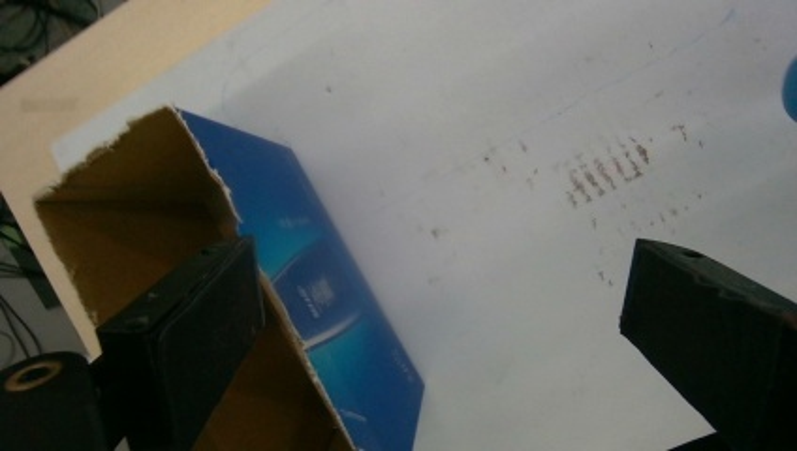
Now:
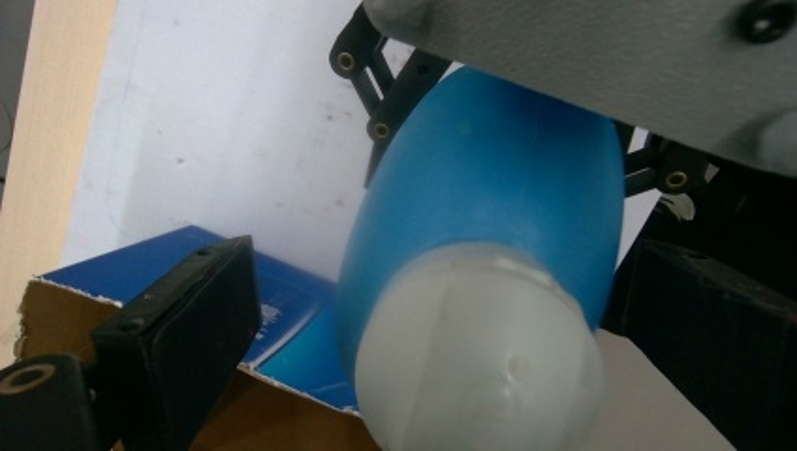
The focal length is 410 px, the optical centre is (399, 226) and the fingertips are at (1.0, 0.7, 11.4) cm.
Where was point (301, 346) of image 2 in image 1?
[343, 350]
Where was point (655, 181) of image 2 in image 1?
out of view
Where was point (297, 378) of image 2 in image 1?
[335, 388]
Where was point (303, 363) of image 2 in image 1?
[341, 371]
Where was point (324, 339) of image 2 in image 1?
[357, 354]
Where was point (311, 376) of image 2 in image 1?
[343, 392]
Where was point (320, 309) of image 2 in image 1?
[361, 316]
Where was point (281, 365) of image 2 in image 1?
[325, 361]
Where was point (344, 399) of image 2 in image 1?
[361, 438]
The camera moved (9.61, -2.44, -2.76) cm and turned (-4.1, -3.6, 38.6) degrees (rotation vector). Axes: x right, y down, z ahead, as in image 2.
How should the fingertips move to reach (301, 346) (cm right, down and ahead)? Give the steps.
Match in image 1: (343, 350)
Lens distortion: small
Without the rotation = (343, 350) rotated by (4.1, 3.6, -38.6) degrees = (446, 320)
Disparity in x = 446 − 301 = 145 px
Pixels from centre = 446 − 399 = 47 px
Depth = (focal length × move right − pixels from centre × move ahead) / disparity = (410 × 9.61 − 47 × (-2.76)) / 145 = (3940.1 − (-129.72)) / 145 = 4069.82 / 145 = 28.1 cm
Right of the camera = (x − centre x) × depth / focal length = (301 − 399) × 28.1 / 410 = -6.7 cm
Down from the camera = (y − centre y) × depth / focal length = (346 − 226) × 28.1 / 410 = 8.2 cm
From the fingertips = (right, down, depth) − fingertips = (-6.7, 8.2, 28.1) − (1.0, 0.7, 11.4) = (-7.7, 7.5, 16.7) cm
Would closing now pinch that exact spot? no
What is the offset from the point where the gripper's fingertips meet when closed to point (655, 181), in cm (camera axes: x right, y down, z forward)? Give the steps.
Match in image 1: out of view, so can't triangulate
Depth by eye ≈ 10.5 cm
Right of the camera = (x − centre x) × depth / focal length = (655 − 399) × 10.5 / 410 = 6.6 cm
Down from the camera = (y − centre y) × depth / focal length = (181 − 226) × 10.5 / 410 = -1.2 cm
From the fingertips = (right, down, depth) − fingertips = (6.6, -1.2, 10.5) − (1.0, 0.7, 11.4) = (5.6, -1.9, -0.9) cm
Would closing now pinch that exact spot? no
